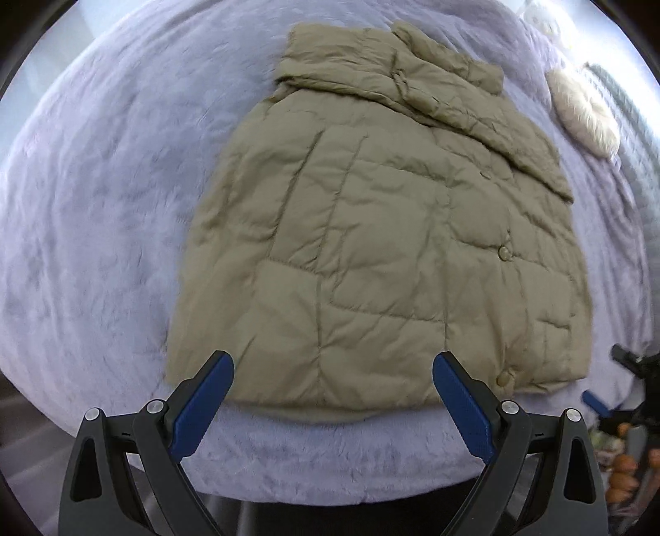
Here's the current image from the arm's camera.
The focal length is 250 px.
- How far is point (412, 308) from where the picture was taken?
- Its depth is about 18.6 centimeters.
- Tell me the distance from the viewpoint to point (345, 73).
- Maybe 22.3 centimeters.
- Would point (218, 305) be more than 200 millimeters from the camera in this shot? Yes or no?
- no
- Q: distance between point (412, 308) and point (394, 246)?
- Looks like 5.0 centimeters.
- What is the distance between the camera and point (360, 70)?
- It's 22.8 centimeters away.
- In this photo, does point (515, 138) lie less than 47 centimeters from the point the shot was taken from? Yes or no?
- yes
